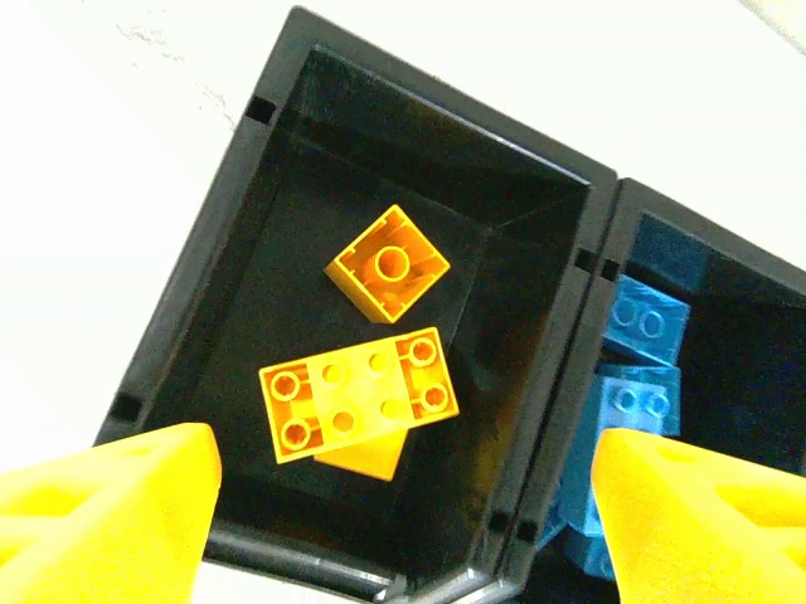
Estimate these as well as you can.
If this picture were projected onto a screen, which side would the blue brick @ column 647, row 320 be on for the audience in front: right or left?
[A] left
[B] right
[B] right

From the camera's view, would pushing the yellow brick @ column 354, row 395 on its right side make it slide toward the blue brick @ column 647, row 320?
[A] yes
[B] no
[B] no

